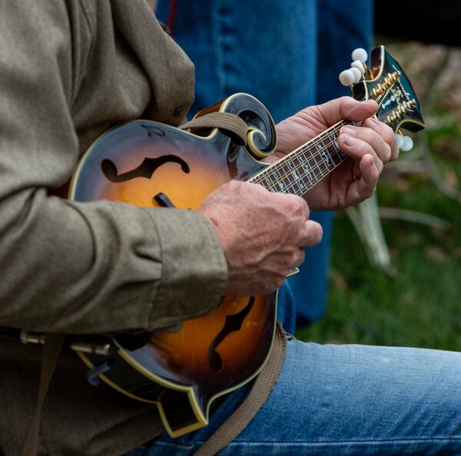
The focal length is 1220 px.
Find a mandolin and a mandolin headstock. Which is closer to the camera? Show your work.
Mandolin: at (186, 184), depth ≈ 123.1 cm
Mandolin headstock: at (386, 89), depth ≈ 150.8 cm
Compare the depths: 123.1 < 150.8
Closer to the camera: mandolin
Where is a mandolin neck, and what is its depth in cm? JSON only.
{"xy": [304, 164], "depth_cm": 137.7}
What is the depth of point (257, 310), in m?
1.280
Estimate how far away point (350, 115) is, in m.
1.442
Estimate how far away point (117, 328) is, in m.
1.119
